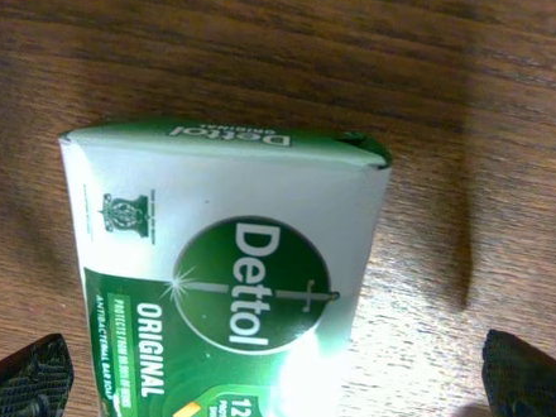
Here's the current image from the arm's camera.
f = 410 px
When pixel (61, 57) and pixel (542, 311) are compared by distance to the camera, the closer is pixel (61, 57).
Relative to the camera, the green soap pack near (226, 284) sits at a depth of 2.9 inches.
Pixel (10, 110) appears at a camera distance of 3.6 inches.
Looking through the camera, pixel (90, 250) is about 2.8 inches away.
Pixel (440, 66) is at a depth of 3.4 inches.
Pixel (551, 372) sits 2.9 inches from the camera.
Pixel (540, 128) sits 3.6 inches from the camera.
